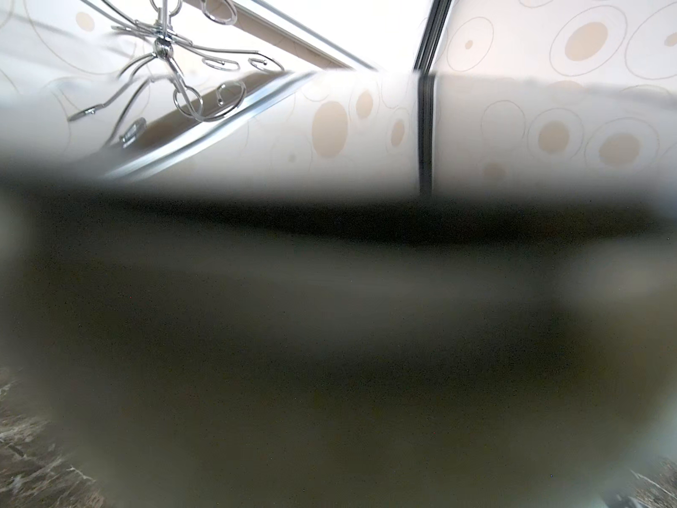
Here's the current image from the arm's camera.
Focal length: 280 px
What's the camera depth reading for the spot at (549, 36), in cm? Round it.
Answer: 56
Camera-to-spot at (9, 476) range, in cm? Round it.
Answer: 20
Along the viewing direction, how far away is the spot at (530, 81), in cm? Round it.
Answer: 58
I wonder if the spot at (20, 431) is further away from the camera than the spot at (38, 22). (Y/N)
Answer: N.
